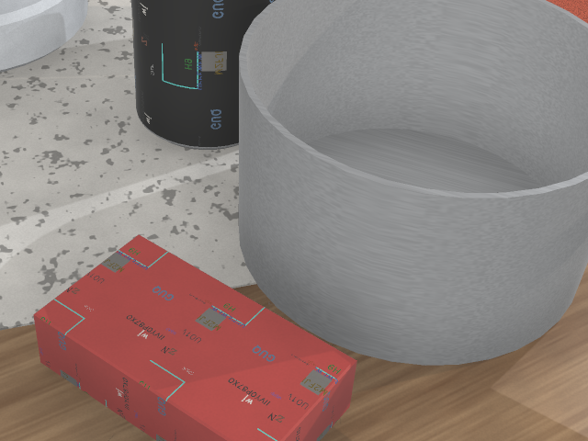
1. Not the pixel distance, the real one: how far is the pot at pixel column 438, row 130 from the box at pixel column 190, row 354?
8.6 in
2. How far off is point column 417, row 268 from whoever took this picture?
15.4 in
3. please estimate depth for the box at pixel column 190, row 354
15.2 in
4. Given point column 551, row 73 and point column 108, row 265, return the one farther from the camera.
Point column 551, row 73
